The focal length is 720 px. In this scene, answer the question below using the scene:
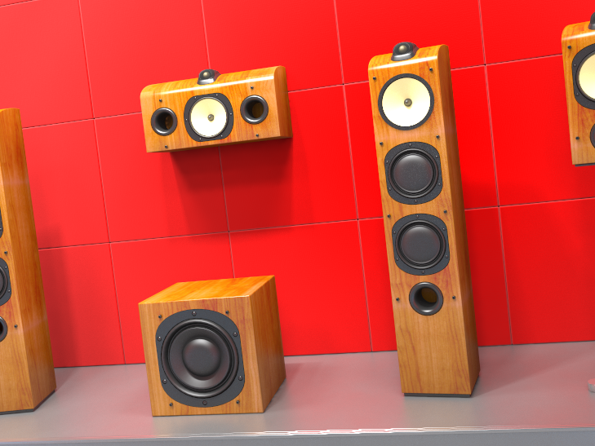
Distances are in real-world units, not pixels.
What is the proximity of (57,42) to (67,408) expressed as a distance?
55.7 inches

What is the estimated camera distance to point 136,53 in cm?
278

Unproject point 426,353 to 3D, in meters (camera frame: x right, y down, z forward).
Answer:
(0.38, 0.38, 2.16)

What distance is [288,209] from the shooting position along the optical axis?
2731mm

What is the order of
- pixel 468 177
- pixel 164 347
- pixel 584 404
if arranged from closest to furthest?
pixel 584 404, pixel 164 347, pixel 468 177

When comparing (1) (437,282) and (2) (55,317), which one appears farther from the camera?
(2) (55,317)

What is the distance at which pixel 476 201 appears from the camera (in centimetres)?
260

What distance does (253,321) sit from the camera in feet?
7.10

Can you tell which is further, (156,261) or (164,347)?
(156,261)

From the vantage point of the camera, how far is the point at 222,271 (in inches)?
110

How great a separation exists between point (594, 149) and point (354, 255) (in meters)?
0.97

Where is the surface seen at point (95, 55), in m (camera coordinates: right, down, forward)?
(-0.79, -0.66, 2.81)

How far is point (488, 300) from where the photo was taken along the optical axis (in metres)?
2.63

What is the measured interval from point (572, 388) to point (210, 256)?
1359mm

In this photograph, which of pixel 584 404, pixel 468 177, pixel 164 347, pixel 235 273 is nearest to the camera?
pixel 584 404

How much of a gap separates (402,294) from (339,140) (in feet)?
2.42

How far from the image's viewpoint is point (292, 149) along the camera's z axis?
8.87 ft

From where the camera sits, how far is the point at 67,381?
2.77 metres

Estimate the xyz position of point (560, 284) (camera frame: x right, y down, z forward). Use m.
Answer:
(0.92, 0.22, 2.58)

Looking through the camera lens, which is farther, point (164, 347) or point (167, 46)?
point (167, 46)

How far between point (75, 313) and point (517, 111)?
1882 millimetres

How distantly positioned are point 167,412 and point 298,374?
0.51m

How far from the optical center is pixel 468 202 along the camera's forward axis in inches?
103
